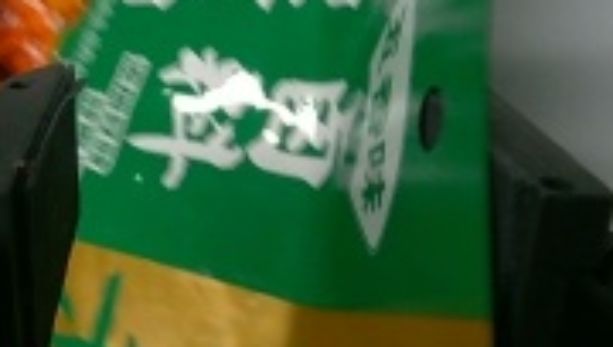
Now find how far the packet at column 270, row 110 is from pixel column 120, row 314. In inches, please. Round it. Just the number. 2
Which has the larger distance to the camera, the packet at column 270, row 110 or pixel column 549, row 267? packet at column 270, row 110
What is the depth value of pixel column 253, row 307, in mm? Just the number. 135
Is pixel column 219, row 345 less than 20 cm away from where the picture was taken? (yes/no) Yes.
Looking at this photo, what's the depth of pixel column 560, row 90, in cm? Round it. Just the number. 14
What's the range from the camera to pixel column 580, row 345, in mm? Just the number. 79
